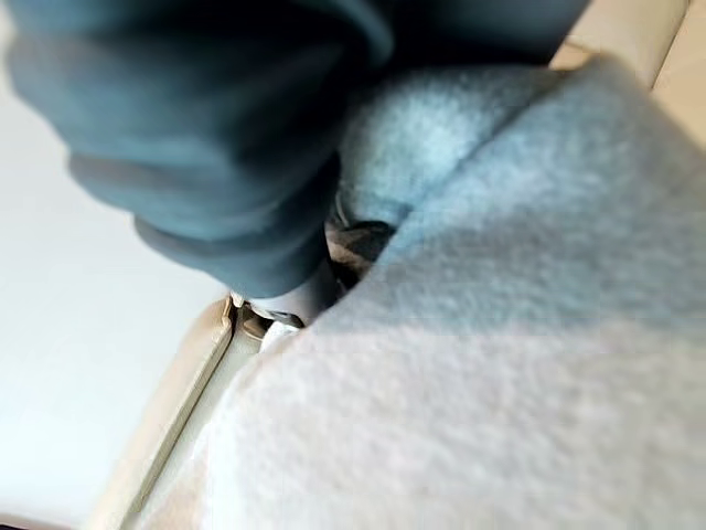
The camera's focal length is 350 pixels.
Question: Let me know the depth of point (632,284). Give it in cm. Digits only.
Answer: 4.5

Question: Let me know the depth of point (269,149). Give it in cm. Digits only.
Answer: 5.0

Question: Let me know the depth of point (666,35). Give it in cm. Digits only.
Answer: 44.2

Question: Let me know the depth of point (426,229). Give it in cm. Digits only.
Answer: 6.9

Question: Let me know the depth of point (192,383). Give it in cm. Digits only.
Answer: 51.1

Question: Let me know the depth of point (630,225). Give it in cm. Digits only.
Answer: 4.6

